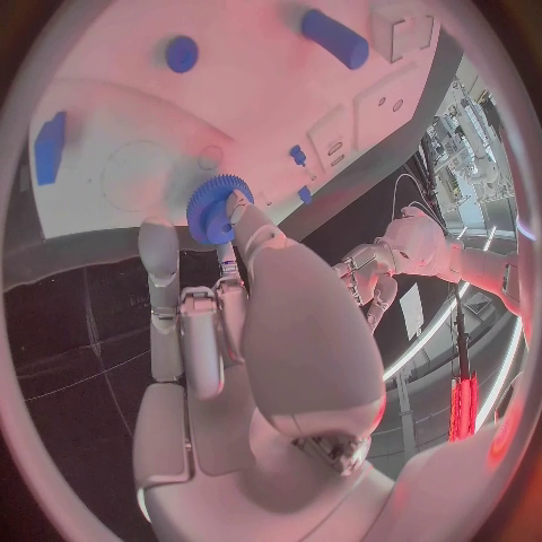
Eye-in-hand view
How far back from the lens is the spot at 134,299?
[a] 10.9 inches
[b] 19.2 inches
[b]
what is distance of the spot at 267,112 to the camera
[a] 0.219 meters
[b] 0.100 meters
[b]
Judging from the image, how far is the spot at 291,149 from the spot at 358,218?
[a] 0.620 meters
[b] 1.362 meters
[a]
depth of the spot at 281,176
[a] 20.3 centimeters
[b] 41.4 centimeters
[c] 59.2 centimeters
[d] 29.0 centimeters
[a]
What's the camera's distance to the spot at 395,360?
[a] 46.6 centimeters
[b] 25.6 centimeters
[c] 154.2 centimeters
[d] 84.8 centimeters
[d]
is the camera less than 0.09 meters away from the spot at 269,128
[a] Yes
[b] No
[b]
